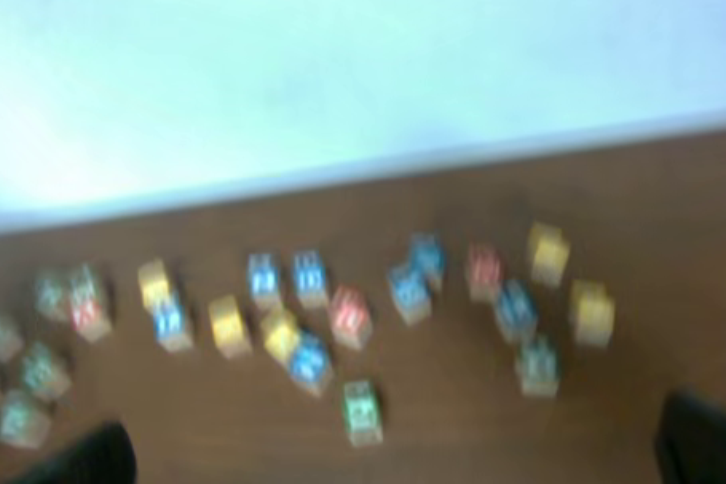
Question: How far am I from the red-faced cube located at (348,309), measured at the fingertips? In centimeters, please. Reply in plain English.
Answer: Distance from the fingertips to the red-faced cube located at (348,309): 43.6 centimeters.

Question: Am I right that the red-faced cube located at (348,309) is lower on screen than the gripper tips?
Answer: No.

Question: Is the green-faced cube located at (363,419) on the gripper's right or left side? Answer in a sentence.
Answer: The green-faced cube located at (363,419) is positioned to the gripper's left.

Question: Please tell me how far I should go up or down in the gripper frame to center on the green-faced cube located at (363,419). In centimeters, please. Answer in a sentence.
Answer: In the end effector's frame, the vertical correction needed to align with the green-faced cube located at (363,419) is 25.1 centimeters down.

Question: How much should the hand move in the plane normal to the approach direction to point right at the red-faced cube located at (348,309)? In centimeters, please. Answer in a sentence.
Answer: The in-plane displacement from the gripper axis to the red-faced cube located at (348,309) amounts to 3.3 centimeters left and 19.6 centimeters down.

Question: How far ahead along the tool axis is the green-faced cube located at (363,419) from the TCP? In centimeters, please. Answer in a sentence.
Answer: Only counting the approach direction, the green-faced cube located at (363,419) is forward of the fingertip plane by 28.8 centimeters.

